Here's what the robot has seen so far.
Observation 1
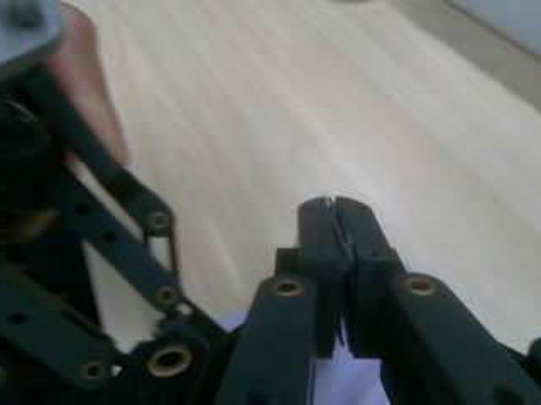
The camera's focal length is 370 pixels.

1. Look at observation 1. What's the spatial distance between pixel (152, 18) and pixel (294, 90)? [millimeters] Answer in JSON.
{"value_mm": 156}
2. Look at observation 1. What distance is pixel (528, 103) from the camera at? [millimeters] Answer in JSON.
{"value_mm": 189}
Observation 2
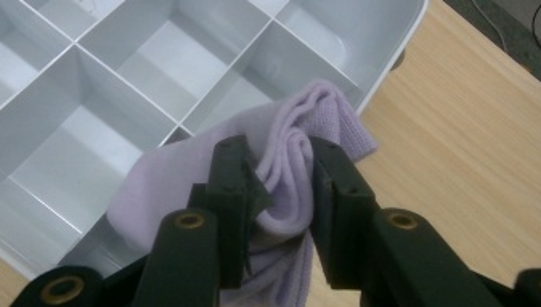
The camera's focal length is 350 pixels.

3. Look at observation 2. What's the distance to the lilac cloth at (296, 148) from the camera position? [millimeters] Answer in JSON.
{"value_mm": 90}
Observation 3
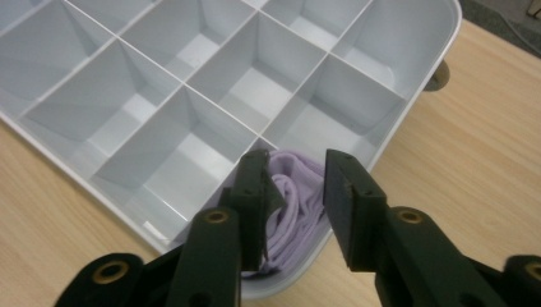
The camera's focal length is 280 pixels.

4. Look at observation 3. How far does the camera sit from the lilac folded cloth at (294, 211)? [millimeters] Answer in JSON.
{"value_mm": 143}
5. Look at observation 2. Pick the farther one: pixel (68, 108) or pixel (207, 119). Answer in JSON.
{"value": "pixel (207, 119)"}
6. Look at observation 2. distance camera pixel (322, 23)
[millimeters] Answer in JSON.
{"value_mm": 257}
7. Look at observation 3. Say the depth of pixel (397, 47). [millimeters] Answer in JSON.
{"value_mm": 232}
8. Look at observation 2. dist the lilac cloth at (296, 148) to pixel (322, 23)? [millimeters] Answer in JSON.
{"value_mm": 194}
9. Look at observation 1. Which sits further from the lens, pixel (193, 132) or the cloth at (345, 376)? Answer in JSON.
{"value": "pixel (193, 132)"}
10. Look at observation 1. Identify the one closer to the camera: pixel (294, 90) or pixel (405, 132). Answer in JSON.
{"value": "pixel (405, 132)"}
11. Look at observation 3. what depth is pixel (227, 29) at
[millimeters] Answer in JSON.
{"value_mm": 245}
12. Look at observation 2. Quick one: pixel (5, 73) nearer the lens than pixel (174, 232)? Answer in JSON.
{"value": false}
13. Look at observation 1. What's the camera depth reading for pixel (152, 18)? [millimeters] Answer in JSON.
{"value_mm": 307}
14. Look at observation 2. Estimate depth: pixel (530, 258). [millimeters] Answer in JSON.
{"value_mm": 271}
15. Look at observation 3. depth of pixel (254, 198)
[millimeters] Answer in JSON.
{"value_mm": 74}
